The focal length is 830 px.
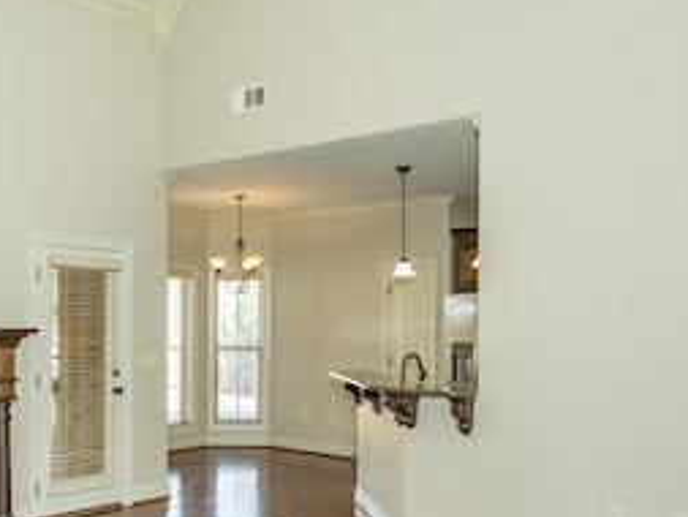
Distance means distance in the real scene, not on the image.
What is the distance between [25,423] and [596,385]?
12.6 feet

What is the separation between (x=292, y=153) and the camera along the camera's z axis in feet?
20.3

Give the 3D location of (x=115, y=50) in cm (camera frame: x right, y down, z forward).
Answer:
(-183, -164, 655)

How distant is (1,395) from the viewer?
5.34 m

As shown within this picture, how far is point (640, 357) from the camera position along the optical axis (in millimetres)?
4585

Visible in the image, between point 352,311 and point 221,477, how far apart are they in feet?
8.24

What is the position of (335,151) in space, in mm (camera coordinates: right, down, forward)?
(-91, -757, 6116)

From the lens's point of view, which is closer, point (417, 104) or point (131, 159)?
point (417, 104)

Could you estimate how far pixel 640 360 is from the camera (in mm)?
4588

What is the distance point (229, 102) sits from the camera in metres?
6.37

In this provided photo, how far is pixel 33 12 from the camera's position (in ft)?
19.6

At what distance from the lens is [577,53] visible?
4.84m

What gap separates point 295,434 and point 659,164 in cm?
597

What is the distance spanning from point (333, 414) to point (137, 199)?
3.77 meters

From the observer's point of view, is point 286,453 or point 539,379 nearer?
point 539,379

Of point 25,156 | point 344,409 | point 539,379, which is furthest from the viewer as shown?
point 344,409

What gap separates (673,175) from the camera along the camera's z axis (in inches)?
179

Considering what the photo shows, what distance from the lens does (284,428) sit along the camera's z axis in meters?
9.65

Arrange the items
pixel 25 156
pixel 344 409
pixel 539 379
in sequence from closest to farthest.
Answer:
pixel 539 379
pixel 25 156
pixel 344 409

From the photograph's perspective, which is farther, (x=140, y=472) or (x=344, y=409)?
(x=344, y=409)

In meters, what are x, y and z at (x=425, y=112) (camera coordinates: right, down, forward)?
(0.47, -0.88, 5.36)

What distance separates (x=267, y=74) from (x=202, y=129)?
76cm

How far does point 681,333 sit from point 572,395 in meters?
0.64
